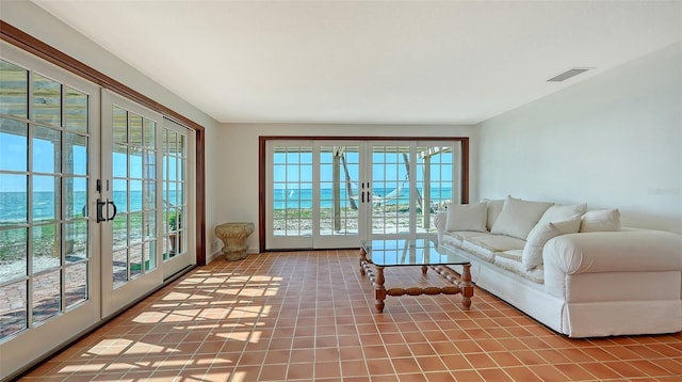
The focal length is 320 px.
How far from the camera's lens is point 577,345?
2213 mm

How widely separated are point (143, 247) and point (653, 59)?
491 cm

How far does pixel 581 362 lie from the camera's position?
2.00 m

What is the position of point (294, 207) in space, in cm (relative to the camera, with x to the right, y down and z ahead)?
(-80, 29, 553)

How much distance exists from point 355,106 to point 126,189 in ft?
9.05

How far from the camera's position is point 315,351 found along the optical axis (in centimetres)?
214

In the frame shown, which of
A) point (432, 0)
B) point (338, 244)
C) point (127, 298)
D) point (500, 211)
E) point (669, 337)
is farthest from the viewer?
point (338, 244)

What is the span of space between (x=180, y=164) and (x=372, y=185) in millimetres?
3011

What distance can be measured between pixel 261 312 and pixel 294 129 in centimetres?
334

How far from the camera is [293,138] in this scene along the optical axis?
213 inches

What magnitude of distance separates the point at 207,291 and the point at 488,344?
8.85 ft

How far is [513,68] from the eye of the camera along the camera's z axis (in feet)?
9.71

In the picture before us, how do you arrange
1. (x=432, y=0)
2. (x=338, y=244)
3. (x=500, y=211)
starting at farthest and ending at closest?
(x=338, y=244) > (x=500, y=211) > (x=432, y=0)

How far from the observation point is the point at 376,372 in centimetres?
189

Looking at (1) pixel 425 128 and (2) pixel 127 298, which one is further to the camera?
(1) pixel 425 128

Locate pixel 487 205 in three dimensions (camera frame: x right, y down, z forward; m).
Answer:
(2.06, 0.20, 4.48)

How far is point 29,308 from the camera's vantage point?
75.8 inches

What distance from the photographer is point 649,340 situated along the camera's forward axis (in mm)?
2273

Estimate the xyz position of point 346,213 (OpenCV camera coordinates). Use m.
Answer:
(0.10, 0.40, 5.59)

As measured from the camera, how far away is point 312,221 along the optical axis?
5.55m

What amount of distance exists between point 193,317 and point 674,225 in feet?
13.0

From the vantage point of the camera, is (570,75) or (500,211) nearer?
(570,75)

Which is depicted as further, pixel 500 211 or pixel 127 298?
pixel 500 211
